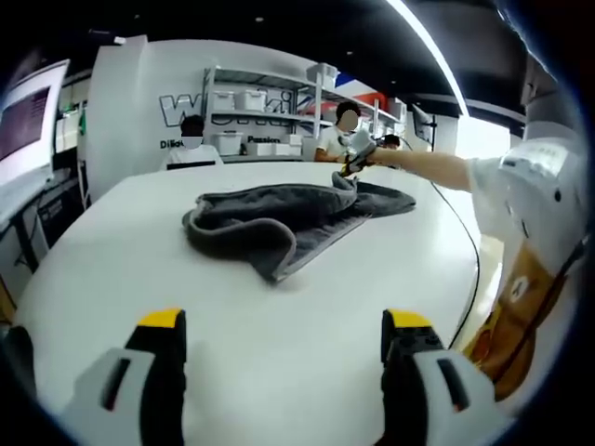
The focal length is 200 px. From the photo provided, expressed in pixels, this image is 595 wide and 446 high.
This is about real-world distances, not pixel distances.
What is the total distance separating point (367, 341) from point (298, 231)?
192 mm

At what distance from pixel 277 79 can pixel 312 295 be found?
2774 mm

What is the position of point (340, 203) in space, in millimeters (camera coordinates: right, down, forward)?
(83, -39, 344)

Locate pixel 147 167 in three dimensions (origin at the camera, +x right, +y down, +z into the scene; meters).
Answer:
(-1.852, -0.719, 1.888)

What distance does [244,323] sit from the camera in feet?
0.488

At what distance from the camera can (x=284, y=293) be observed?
19.0 cm

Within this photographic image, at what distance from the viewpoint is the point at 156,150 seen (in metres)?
1.901

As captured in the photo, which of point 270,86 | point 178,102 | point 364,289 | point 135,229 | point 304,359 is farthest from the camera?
point 270,86

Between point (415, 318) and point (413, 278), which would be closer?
point (415, 318)

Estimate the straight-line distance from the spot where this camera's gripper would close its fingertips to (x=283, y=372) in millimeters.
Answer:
56

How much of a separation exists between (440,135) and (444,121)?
0.476m

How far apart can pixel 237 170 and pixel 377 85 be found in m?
4.810

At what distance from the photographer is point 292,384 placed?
101 mm

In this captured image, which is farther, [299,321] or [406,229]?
[406,229]

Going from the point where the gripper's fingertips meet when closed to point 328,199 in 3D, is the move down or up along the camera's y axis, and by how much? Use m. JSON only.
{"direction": "up", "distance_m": 0.093}

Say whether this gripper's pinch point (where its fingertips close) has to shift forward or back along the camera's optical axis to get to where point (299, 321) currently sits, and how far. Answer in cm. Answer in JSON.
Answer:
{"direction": "forward", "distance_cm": 3.3}

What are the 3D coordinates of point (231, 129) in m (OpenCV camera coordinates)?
(-0.850, -1.277, 2.323)

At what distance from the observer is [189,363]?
0.101 meters

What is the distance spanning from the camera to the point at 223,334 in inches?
5.29

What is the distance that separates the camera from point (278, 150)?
239.6cm

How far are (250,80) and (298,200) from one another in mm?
2636

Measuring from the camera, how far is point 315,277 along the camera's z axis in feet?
0.715

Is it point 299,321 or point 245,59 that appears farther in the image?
point 245,59

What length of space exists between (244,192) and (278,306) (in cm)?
23.2

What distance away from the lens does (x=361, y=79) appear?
3.412 m

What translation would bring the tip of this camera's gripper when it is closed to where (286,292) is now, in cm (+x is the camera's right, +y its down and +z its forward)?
(-0.5, 1.8, 6.7)

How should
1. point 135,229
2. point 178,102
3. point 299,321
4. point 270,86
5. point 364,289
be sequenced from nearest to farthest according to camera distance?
point 299,321
point 364,289
point 135,229
point 178,102
point 270,86
